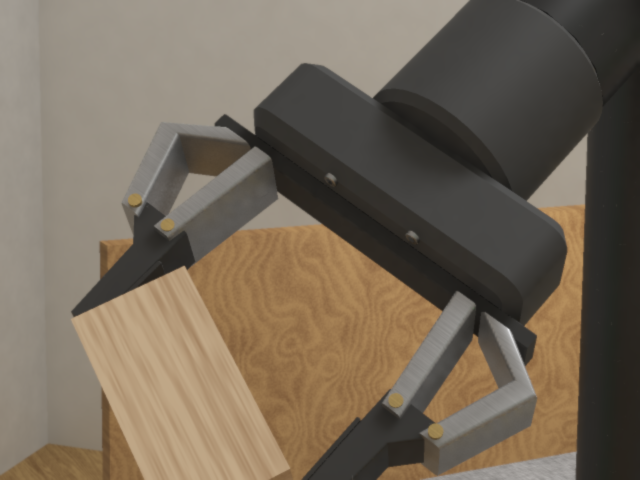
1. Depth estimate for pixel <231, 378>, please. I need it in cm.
About 37.8 cm
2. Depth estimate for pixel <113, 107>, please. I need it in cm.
About 358.8 cm
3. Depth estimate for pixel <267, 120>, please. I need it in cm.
About 43.2 cm
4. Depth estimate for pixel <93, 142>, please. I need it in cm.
About 362.6 cm
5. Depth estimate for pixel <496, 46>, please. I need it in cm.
About 42.5 cm
